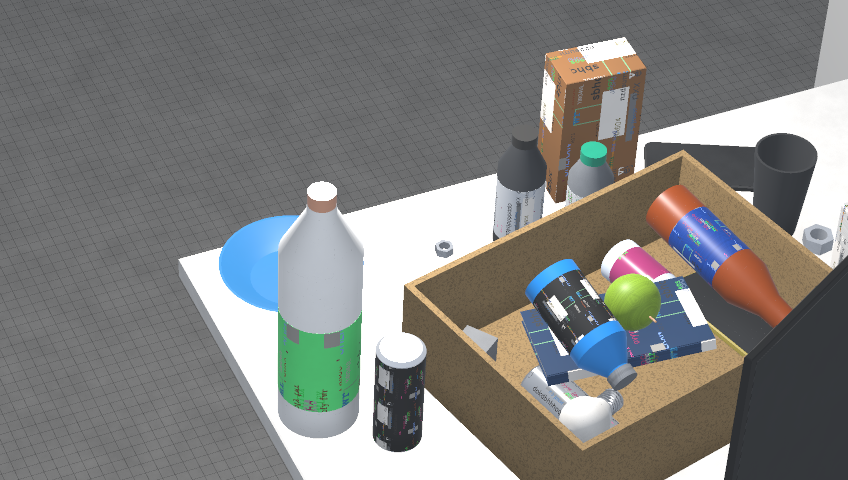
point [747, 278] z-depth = 2.9 m
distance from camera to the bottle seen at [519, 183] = 3.0 m
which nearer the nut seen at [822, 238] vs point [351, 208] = The nut seen at [822, 238]
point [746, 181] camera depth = 3.2 m
